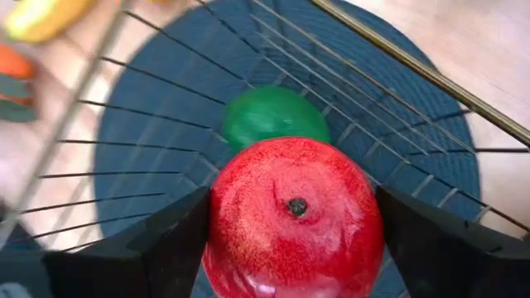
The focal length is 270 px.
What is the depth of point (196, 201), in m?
0.089
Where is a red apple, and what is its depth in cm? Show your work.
Position in the image: (294, 218)
Edge pixels: (210, 217), (381, 217)
Size in the image = 381 - 210 = 171 px
Actual size ≈ 6.0 cm
Distance = focal length * actual size / size in the image = 270 * 6.0 / 171 = 9.5 cm
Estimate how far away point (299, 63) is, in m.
0.231
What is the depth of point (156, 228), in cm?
6.9
